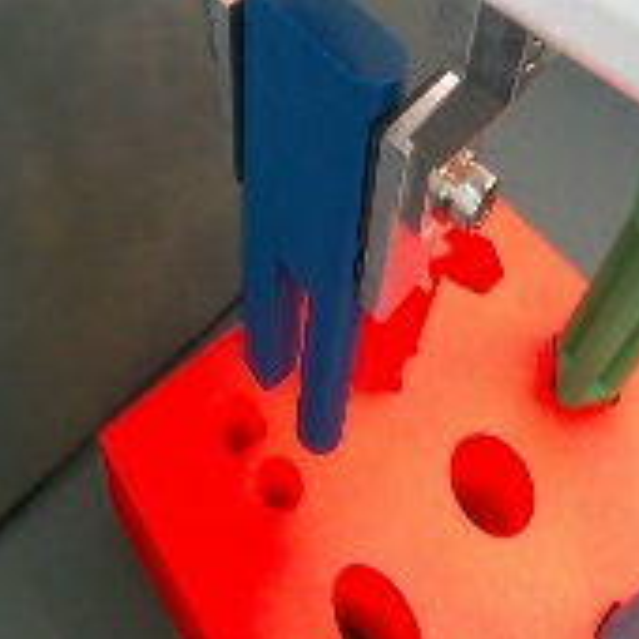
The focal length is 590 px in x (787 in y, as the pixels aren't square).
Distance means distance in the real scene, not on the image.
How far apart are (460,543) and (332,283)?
125mm

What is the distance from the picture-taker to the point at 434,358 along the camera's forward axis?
0.890 feet

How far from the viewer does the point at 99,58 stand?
266mm

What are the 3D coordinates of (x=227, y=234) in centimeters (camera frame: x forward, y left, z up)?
(31.9, 5.0, 3.4)

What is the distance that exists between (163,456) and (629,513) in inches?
7.55

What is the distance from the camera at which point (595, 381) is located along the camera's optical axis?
26.0cm

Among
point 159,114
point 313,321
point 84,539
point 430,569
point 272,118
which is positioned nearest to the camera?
point 272,118

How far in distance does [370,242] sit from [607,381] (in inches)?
7.41

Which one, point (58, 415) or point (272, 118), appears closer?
point (272, 118)

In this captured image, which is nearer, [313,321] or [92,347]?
[313,321]

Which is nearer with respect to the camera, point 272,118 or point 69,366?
point 272,118

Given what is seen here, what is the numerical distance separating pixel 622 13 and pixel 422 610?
180 mm

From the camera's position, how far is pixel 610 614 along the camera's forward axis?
8.88 inches

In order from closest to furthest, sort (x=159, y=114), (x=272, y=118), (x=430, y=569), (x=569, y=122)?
1. (x=272, y=118)
2. (x=430, y=569)
3. (x=159, y=114)
4. (x=569, y=122)

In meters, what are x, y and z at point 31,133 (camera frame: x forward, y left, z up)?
(0.248, 0.125, 0.061)

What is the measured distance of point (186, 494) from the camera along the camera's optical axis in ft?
0.722

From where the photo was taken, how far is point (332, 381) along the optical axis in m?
0.160

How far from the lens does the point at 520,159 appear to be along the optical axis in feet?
1.441

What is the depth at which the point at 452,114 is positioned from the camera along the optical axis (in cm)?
10.6

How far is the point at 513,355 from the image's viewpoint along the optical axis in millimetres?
280

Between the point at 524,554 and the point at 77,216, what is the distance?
0.219m

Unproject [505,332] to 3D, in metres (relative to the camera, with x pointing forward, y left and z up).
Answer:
(0.286, -0.088, -0.005)

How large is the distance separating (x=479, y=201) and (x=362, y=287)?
1.49 inches
